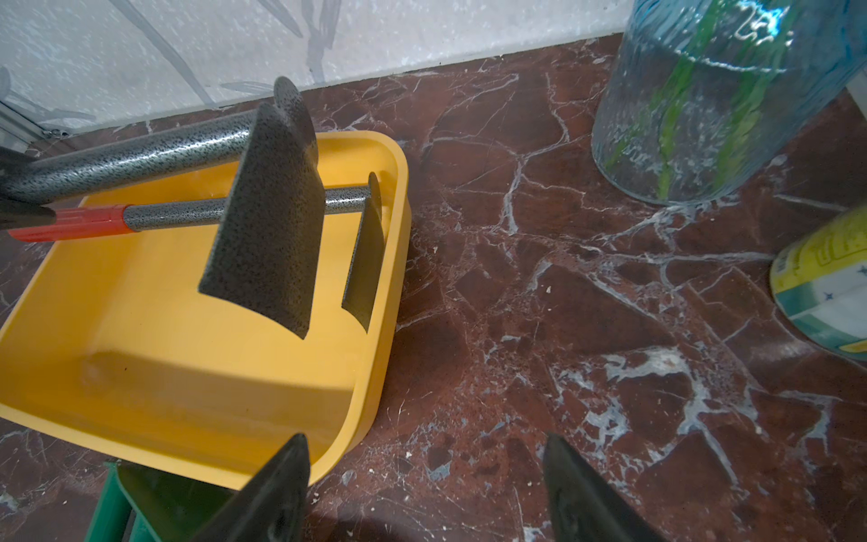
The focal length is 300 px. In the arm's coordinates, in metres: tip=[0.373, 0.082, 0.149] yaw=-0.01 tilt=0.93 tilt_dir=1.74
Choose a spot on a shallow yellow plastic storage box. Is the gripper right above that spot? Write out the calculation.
Shallow yellow plastic storage box: pixel (142, 369)
Spot straight below the gripper: (471, 437)
Error right in the image ≈ -0.322 m
Error up in the image ≈ 0.053 m
Image right, in the arm's axes = (cos(yaw), sin(yaw)) = (cos(-0.01), sin(-0.01)) = (1.000, -0.010)
Image up, in the arm's axes = (-sin(yaw), cos(yaw)) = (0.010, 1.000)
Move = error right · image right + error up · image up = -0.322 · (1.000, -0.010) + 0.053 · (0.010, 1.000) = (-0.321, 0.056) m
Target = tip + move = (0.373, 0.082) + (-0.321, 0.056) = (0.052, 0.138) m
Distance to move = √((-0.321)² + 0.056²) = 0.326 m
Lined up (within 0.02 m)? 0.326 ≥ 0.02, so no
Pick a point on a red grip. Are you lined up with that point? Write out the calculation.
Red grip: pixel (82, 222)
Spot straight below the gripper: (471, 437)
Error right in the image ≈ -0.330 m
Error up in the image ≈ 0.159 m
Image right, in the arm's axes = (cos(yaw), sin(yaw)) = (cos(-0.01), sin(-0.01)) = (1.000, -0.010)
Image up, in the arm's axes = (-sin(yaw), cos(yaw)) = (0.010, 1.000)
Move = error right · image right + error up · image up = -0.330 · (1.000, -0.010) + 0.159 · (0.010, 1.000) = (-0.328, 0.162) m
Target = tip + move = (0.373, 0.082) + (-0.328, 0.162) = (0.045, 0.244) m
Distance to move = √((-0.328)² + 0.162²) = 0.366 m
Lined up (within 0.02 m)? 0.366 ≥ 0.02, so no
